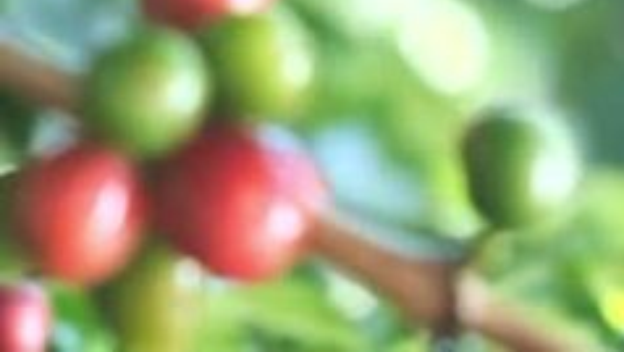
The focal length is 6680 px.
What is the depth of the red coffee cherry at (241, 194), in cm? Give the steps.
Endpoints: (163, 165), (308, 243)
Real span ~ 2.3 cm
Span in the image = sqrt((308 - 163)**2 + (243 - 165)**2) = 165 px
Depth = focal length * real span / span in the image = 6680 * 2.3 / 165 = 93.1 cm
